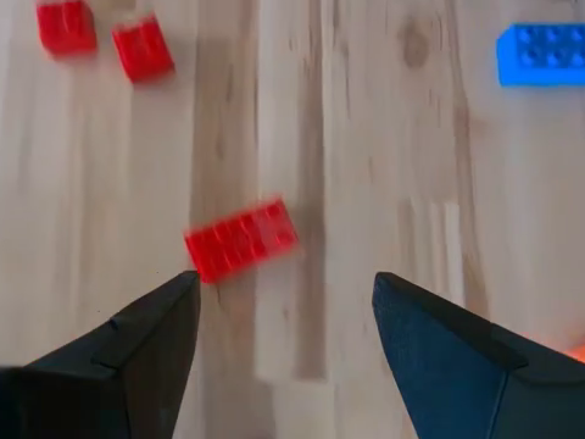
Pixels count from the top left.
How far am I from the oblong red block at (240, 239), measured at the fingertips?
Close to 5.3in.
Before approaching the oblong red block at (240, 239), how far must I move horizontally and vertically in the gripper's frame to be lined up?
Move 0.9in to the left and 1.4in down.
